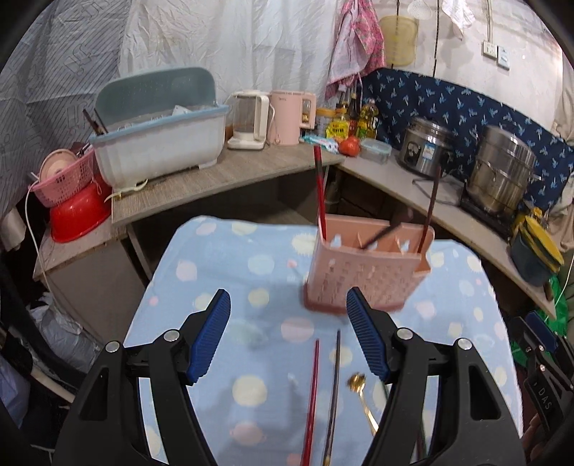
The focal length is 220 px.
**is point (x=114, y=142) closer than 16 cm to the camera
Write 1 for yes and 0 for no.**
0

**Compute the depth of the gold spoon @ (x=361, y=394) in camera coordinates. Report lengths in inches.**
9.2 in, roughly.

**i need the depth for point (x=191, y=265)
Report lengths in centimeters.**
38.9 cm or so.

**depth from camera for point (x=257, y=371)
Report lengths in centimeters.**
Point (x=257, y=371) sits about 25.7 cm away.

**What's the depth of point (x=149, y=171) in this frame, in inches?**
I'd estimate 19.5 in.

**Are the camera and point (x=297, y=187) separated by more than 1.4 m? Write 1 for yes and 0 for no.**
0

